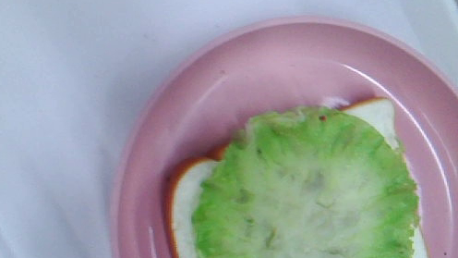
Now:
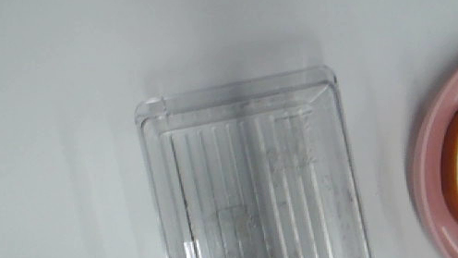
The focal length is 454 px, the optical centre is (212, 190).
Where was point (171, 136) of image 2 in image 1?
out of view
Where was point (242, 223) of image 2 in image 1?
out of view
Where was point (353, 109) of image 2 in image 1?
[17, 221]
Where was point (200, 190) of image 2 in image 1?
out of view
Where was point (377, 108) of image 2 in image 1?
[53, 209]
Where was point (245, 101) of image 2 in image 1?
out of view
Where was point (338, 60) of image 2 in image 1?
out of view
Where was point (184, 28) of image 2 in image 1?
out of view
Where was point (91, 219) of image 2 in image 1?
out of view
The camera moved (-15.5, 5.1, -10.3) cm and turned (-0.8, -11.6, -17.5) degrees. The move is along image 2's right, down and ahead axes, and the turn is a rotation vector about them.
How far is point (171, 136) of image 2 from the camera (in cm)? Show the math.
Same point in image 1: out of view, so can't triangulate
Estimated depth ≈ 34.4 cm
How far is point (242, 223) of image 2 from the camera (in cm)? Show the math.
Same point in image 1: out of view, so can't triangulate
Estimated depth ≈ 34.5 cm
